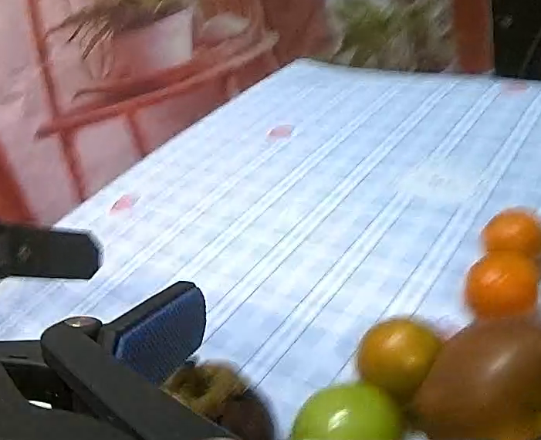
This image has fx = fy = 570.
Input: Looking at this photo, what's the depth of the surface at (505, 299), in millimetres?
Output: 252 mm
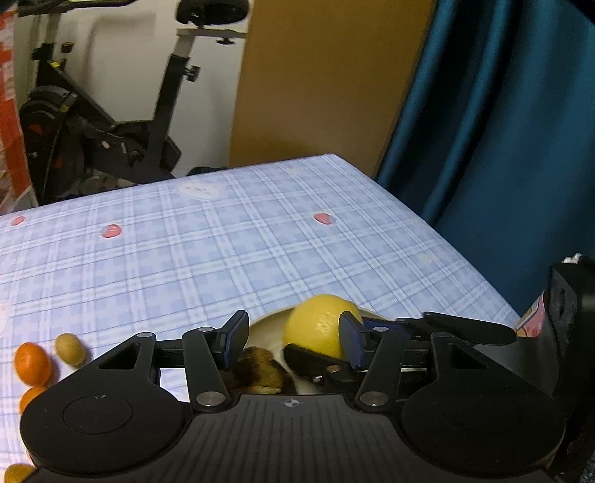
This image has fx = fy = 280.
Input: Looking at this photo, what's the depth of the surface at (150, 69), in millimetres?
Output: 831 mm
